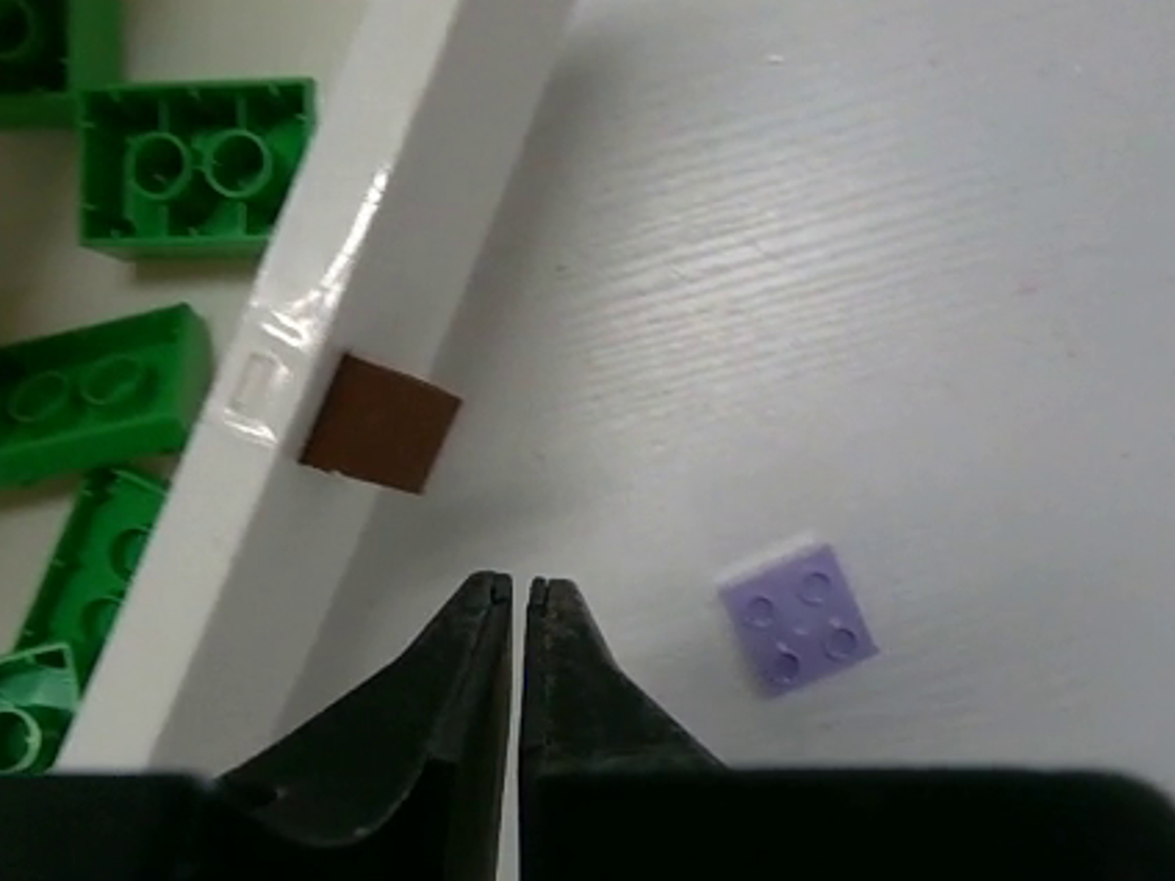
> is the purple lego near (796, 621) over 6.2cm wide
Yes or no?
no
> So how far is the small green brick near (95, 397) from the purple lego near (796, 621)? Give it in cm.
18cm
